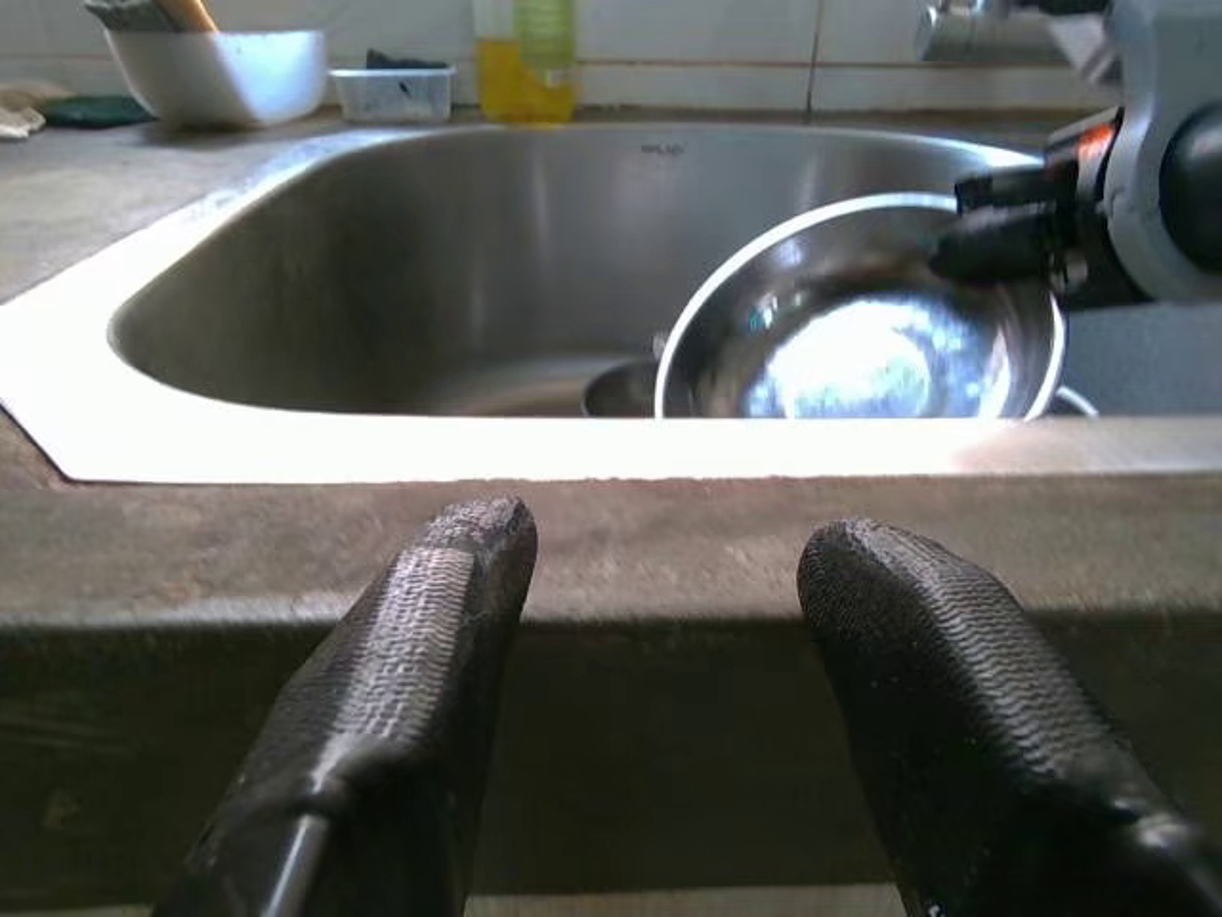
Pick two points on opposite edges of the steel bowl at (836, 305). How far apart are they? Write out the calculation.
Physical span ≈ 13.7 cm
Opposite edges: (686, 305), (1056, 305)
Span in pixels = 1056 - 686 = 370 px
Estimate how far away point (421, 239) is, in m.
0.510
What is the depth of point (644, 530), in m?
0.132
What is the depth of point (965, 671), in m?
0.064
